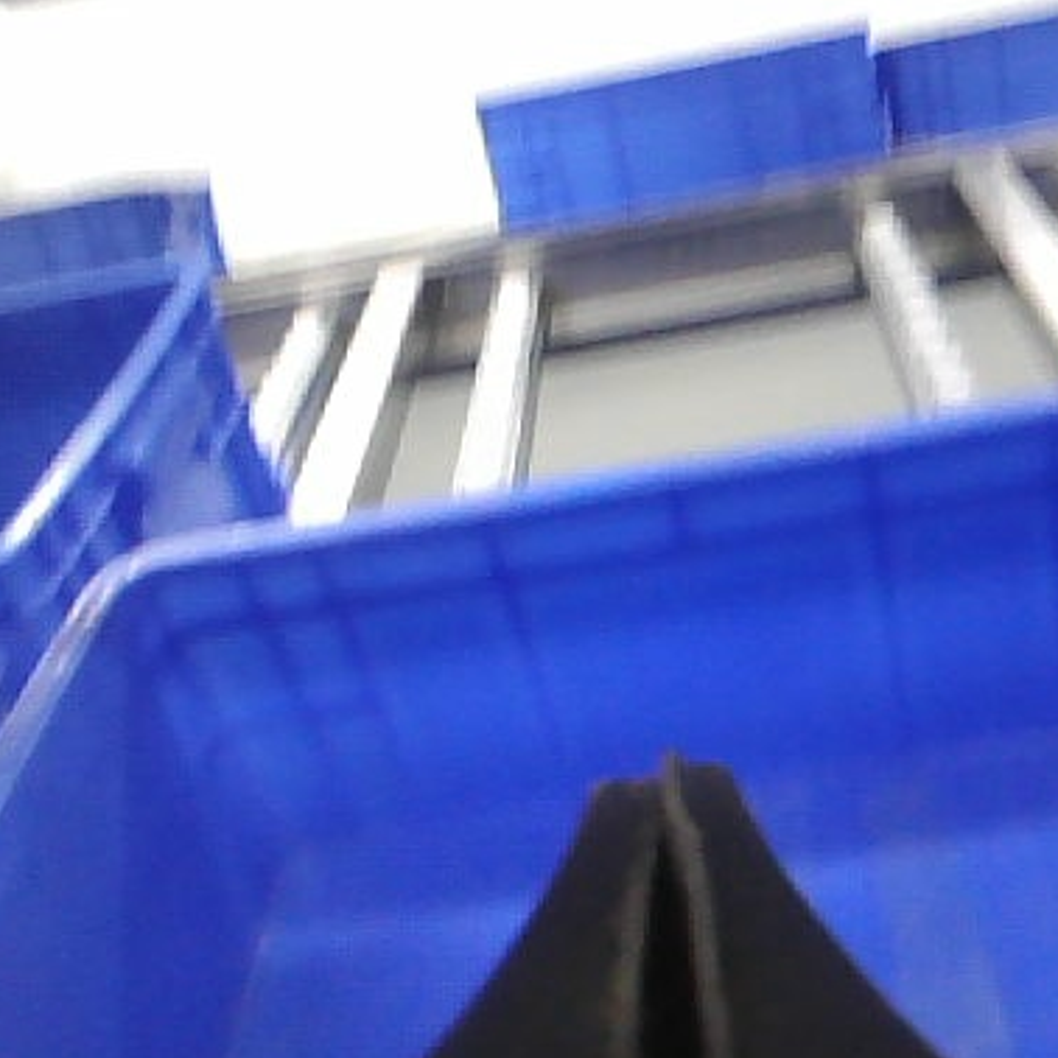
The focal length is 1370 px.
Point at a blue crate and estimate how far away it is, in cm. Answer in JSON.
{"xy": [678, 138], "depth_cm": 152.6}
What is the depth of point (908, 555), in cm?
50.7
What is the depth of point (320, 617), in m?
0.52
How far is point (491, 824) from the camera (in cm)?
58.0
